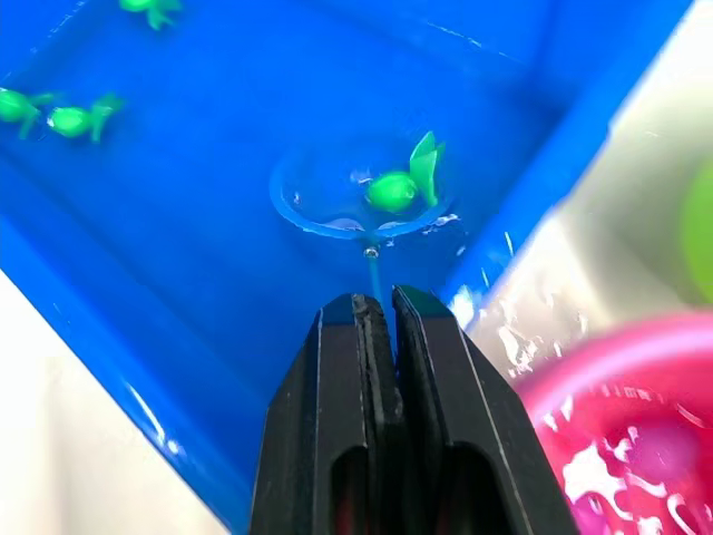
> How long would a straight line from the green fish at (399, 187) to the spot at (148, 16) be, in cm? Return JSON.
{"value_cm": 17.8}
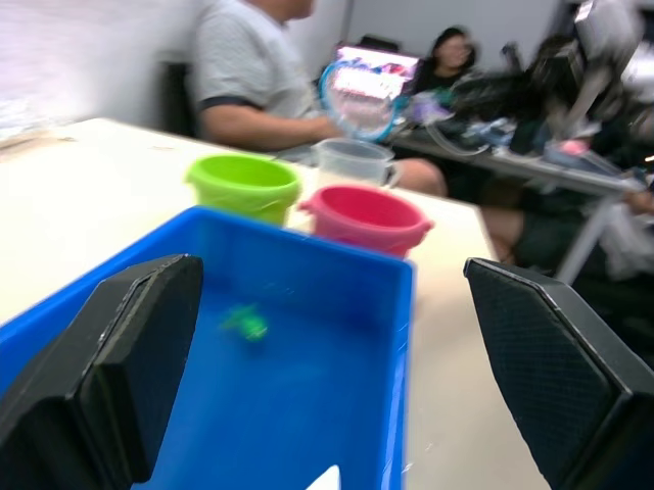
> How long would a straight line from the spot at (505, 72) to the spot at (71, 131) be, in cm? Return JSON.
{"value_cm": 75.8}
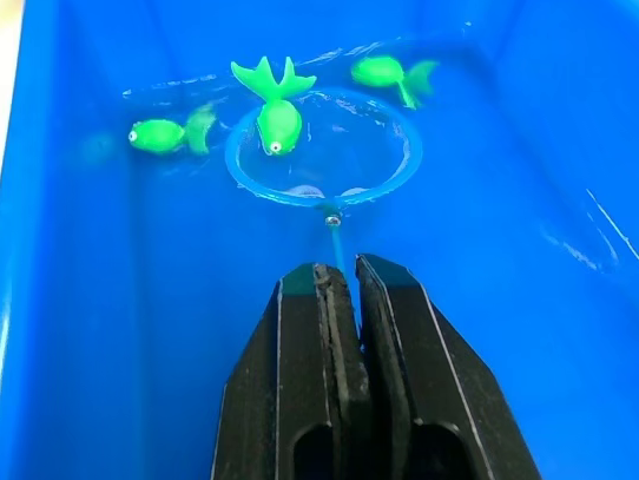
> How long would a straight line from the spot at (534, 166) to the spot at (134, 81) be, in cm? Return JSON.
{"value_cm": 17.7}
